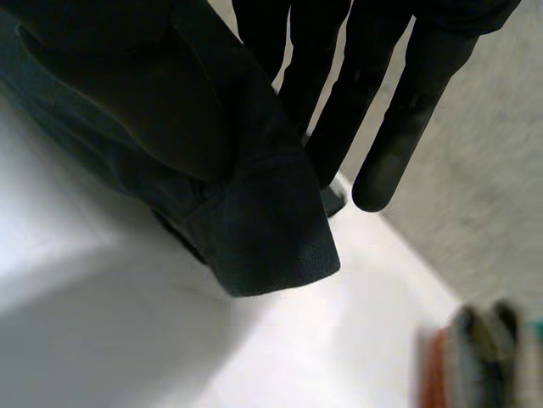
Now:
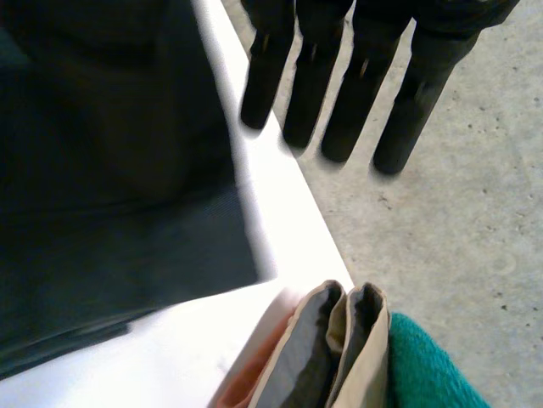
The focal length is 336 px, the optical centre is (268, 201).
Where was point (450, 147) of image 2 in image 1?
[514, 159]
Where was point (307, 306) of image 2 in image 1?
[456, 329]
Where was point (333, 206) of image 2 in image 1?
[423, 242]
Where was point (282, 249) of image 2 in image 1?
[402, 290]
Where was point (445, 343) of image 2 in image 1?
out of view
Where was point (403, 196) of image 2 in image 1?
[486, 214]
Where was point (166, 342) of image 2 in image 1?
[369, 379]
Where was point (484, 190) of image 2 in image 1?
out of view
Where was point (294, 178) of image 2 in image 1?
[382, 227]
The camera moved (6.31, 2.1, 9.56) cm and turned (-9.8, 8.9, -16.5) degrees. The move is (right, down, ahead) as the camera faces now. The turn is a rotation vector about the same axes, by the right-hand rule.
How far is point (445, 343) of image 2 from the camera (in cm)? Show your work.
In image 1: out of view, so can't triangulate
Estimated depth ≈ 57.1 cm
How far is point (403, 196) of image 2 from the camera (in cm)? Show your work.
In image 1: (486, 214)
Lens distortion: small
With the camera's turn undone = (486, 214) rotated by (9.8, -8.9, 16.5) degrees = (414, 208)
Disparity in y = 208 - 196 = 12 px
Pixels from centre = 208 - 201 = 7 px
Depth = (focal length × move down - pixels from centre × move ahead) / disparity = (336 × 2.1 - 7 × 9.56) / 12 = (705.6 - 66.92) / 12 = 638.68 / 12 = 53.2 cm
